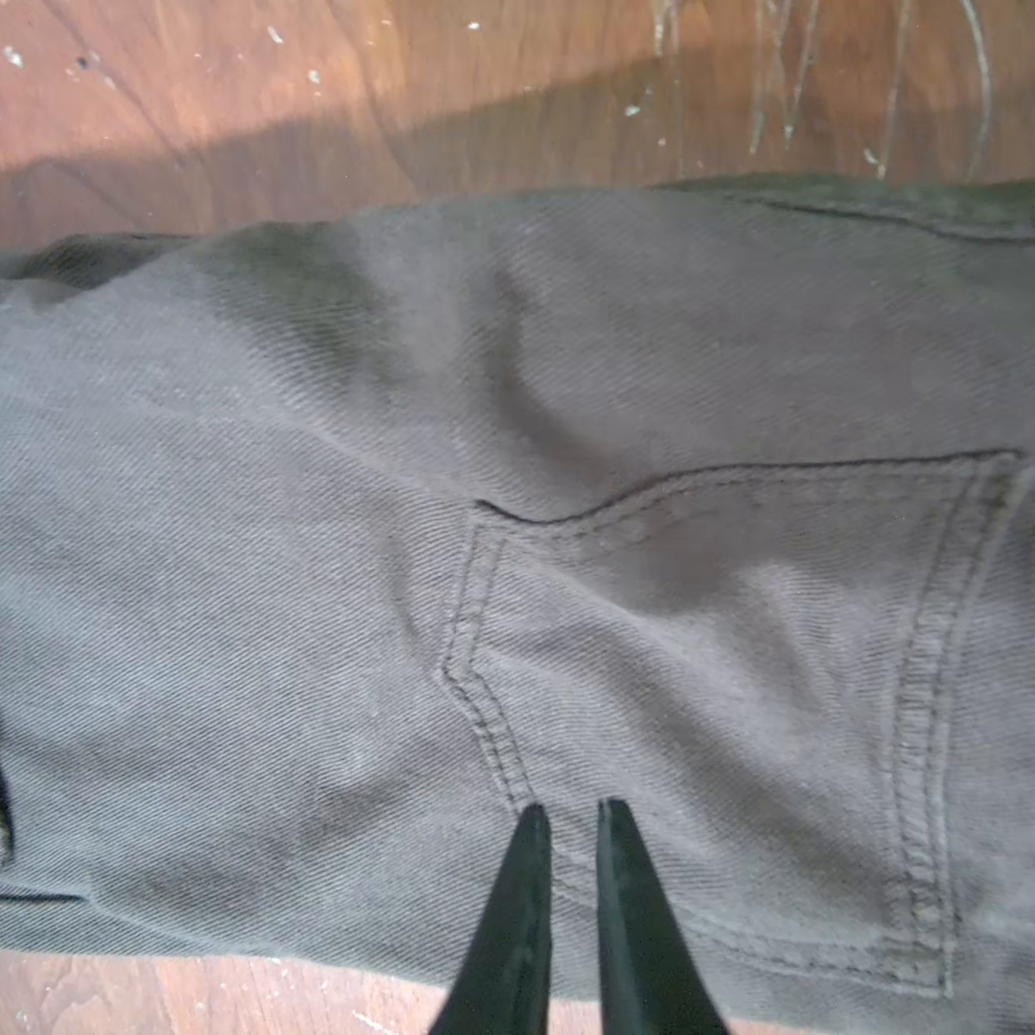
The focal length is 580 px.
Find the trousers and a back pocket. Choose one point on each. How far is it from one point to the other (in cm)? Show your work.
Trousers: pixel (846, 504), depth ≈ 12.6 cm
Back pocket: pixel (703, 644), depth ≈ 13.3 cm
Difference in the image plane ≈ 4.2 cm
Depth difference = 13.3 - 12.6 = 0.7 cm
Straight-line distance = sqrt(difference in the image plane^2 + depth difference^2) = sqrt(4.2^2 + 0.7^2) = 4.3 cm
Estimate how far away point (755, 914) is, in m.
0.142
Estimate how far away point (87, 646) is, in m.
0.164
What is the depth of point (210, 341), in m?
0.142
